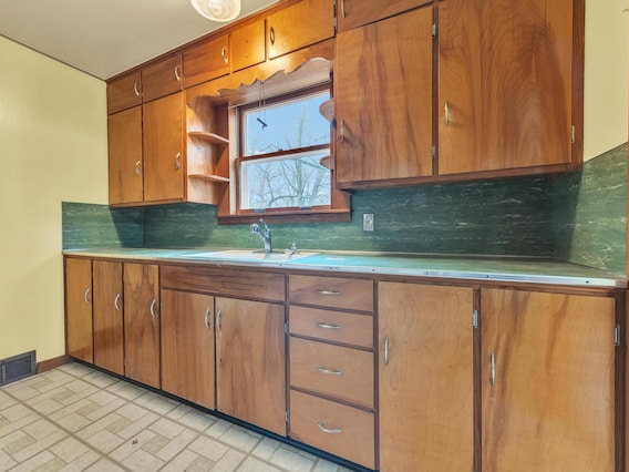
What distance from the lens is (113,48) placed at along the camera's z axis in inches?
83.3

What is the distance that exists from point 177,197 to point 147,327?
3.21 ft

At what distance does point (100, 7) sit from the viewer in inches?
68.1

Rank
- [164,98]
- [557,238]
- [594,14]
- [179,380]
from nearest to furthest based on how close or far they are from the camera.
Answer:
[594,14] → [557,238] → [179,380] → [164,98]

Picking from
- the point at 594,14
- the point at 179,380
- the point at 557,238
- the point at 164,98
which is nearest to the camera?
the point at 594,14

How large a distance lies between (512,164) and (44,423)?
280 centimetres

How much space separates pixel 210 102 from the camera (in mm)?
2336

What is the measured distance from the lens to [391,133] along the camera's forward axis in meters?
1.49

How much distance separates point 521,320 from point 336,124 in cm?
124

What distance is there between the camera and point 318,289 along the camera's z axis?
1.33 metres

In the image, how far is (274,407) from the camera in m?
1.44

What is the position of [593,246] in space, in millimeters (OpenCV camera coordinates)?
(1041, 40, 1133)

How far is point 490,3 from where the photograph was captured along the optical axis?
4.26 ft

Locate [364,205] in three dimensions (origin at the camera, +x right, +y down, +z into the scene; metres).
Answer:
(0.32, -0.20, 1.91)

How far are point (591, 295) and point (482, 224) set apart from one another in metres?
0.74

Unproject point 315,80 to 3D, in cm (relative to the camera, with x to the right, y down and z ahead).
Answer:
(0, -110, 204)

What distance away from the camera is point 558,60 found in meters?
1.22

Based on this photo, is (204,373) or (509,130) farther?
(204,373)

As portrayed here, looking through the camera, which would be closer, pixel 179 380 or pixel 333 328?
pixel 333 328

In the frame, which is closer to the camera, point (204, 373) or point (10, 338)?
point (204, 373)

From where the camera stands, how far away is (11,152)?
78.8 inches

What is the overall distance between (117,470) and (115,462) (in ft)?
0.18

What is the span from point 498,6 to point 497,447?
1770 mm
